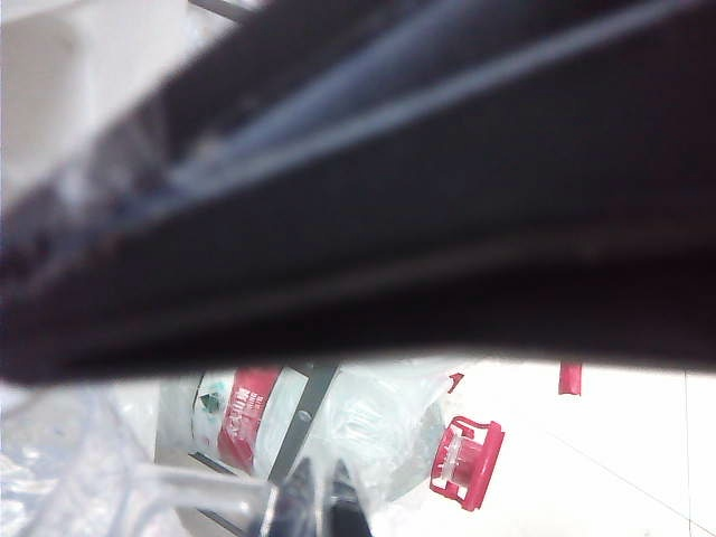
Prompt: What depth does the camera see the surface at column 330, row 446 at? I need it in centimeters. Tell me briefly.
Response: From the lens, the surface at column 330, row 446 is about 59.5 cm away.

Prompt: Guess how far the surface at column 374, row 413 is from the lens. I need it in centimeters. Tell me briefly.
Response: The surface at column 374, row 413 sits 62.3 cm from the camera.

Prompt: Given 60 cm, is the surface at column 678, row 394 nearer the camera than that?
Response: No.

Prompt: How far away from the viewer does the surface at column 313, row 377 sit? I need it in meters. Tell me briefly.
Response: The z-distance from the camera to the surface at column 313, row 377 is 0.429 m.

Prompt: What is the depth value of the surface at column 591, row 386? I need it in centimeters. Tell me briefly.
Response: The surface at column 591, row 386 sits 118.3 cm from the camera.

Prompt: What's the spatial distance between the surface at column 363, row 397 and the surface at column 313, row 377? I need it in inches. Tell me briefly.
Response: The surface at column 363, row 397 and the surface at column 313, row 377 are 8.5 in apart.

